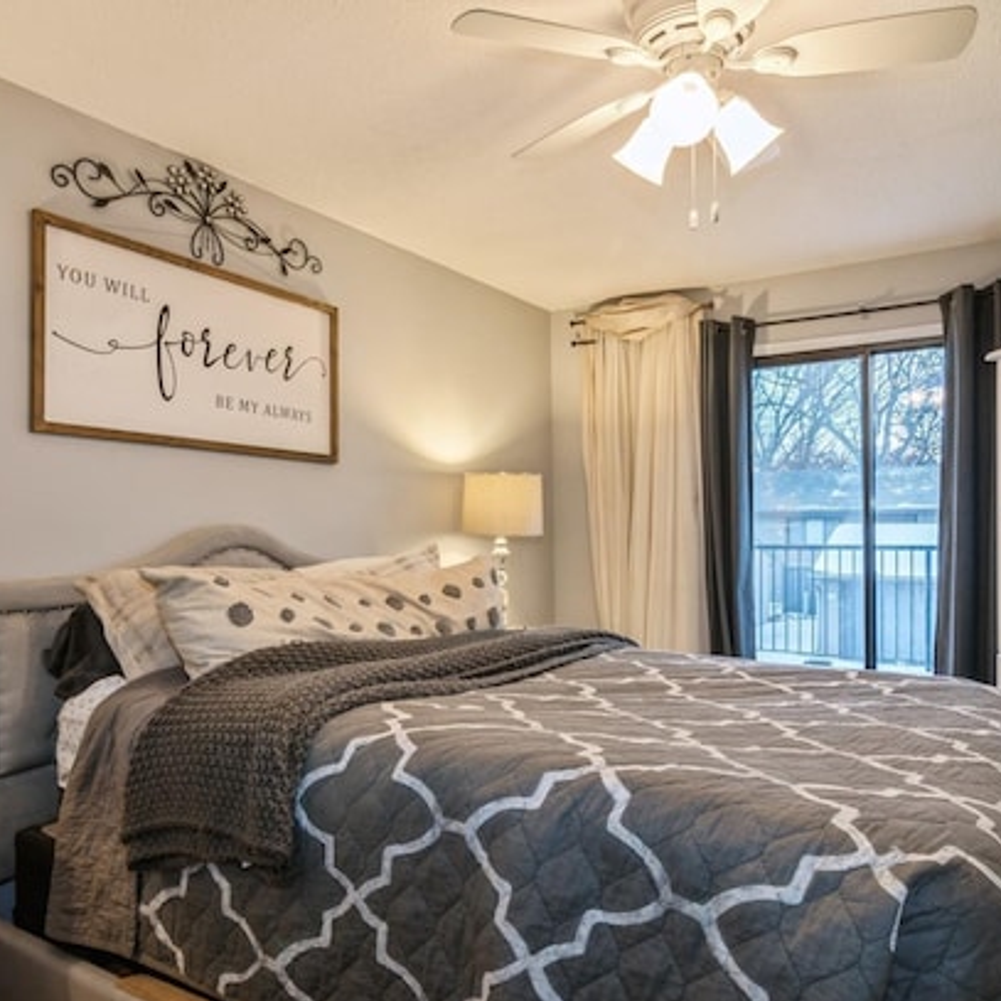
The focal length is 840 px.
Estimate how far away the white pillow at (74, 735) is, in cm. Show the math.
Endpoints: (120, 675), (57, 786)
Real span ≈ 30.1 cm
Span in the image = √((120 − 57)² + (786 − 675)²) = 128 px
Depth = focal length × real span ÷ span in the image = 840 × 30.1 ÷ 128 = 197.5 cm
